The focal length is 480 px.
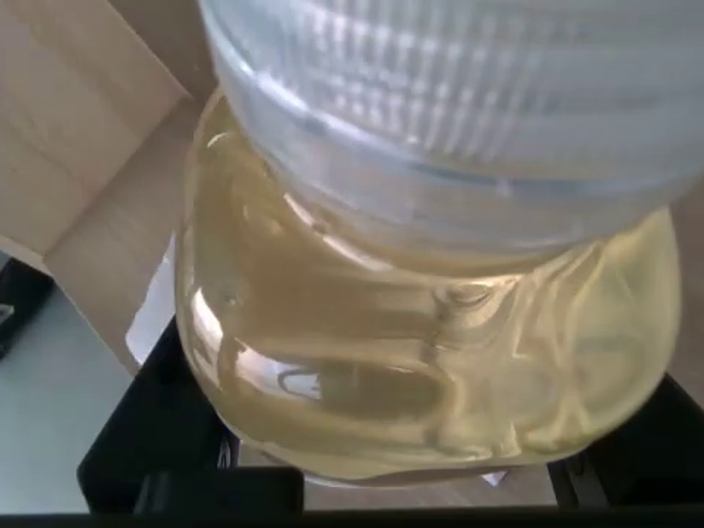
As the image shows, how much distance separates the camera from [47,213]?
0.653 metres

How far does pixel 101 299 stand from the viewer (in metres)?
0.582

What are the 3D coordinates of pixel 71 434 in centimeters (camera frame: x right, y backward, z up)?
(-79.1, -131.5, -48.2)

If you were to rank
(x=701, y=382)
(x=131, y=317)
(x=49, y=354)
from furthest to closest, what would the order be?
(x=49, y=354), (x=131, y=317), (x=701, y=382)

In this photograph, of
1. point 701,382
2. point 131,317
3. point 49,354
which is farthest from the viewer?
point 49,354

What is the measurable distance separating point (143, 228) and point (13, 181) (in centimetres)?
17.7

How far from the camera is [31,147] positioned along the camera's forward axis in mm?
603

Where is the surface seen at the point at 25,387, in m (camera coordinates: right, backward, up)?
(-1.014, -1.444, -0.386)

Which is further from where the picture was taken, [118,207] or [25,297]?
[25,297]

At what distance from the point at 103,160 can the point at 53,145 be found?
0.225 feet

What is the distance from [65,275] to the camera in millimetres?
629

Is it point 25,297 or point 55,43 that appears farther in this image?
point 25,297

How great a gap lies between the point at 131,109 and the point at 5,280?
1.127 meters

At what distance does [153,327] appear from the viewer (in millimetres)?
432

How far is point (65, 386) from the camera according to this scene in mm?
1400

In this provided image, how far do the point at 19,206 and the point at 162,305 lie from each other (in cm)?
34.3

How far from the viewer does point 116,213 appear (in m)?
0.656

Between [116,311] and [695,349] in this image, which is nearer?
[695,349]

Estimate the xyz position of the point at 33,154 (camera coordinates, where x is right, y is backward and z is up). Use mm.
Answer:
(-418, -609, 143)

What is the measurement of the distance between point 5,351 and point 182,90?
4.380ft

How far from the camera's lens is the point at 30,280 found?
1.501 meters

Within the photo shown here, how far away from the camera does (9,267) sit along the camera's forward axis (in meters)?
1.432

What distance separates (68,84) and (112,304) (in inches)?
11.46
